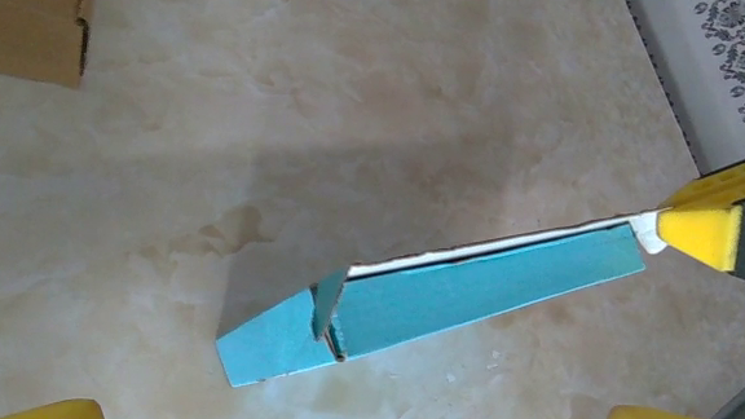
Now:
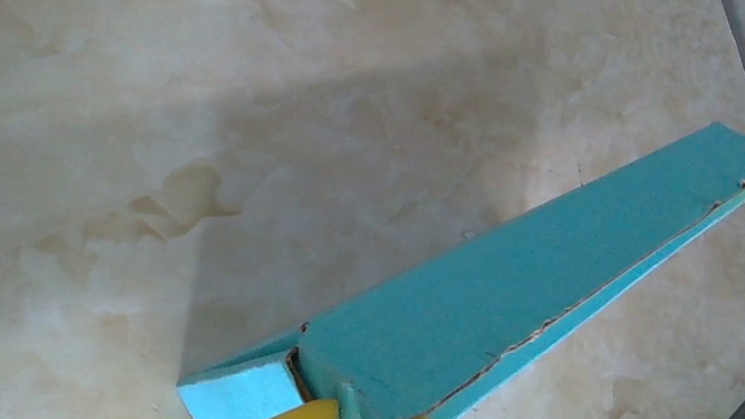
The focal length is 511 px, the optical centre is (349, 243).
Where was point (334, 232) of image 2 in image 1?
[341, 258]
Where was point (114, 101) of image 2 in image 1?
[193, 160]
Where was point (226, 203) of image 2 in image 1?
[265, 233]
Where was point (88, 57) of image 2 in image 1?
[178, 131]
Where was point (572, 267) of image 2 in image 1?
[484, 258]
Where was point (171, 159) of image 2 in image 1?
[229, 201]
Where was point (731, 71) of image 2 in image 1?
[677, 152]
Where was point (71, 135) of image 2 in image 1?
[165, 181]
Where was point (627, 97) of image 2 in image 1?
[582, 170]
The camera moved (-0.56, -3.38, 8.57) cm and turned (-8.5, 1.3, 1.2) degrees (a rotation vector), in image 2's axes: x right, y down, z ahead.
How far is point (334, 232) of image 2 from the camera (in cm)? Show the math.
In image 1: (341, 258)
Lens distortion: small
Without the rotation = (341, 258) rotated by (8.5, -1.3, -1.2) degrees = (329, 182)
Parallax in y = 182 - 232 = -50 px
Pixels from centre = 182 - 243 = -61 px
Depth = (focal length · move down - pixels from centre · move ahead) / parallax = (511 · (-3.38) - (-61) · 8.57) / (-50) = (-1727.18 - (-522.77)) / (-50) = -1204.41 / (-50) = 24.1 cm
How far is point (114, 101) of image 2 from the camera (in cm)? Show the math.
In image 1: (193, 160)
Lens distortion: small
Without the rotation = (193, 160) rotated by (8.5, -1.3, -1.2) degrees = (172, 82)
Parallax in x = 172 - 114 = 58 px
Pixels from centre = 172 - 349 = -177 px
Depth = (focal length · move right - pixels from centre · move ahead) / parallax = (511 · (-0.56) - (-177) · 8.57) / 58 = (-286.16 - (-1516.89)) / 58 = 1230.73 / 58 = 21.2 cm
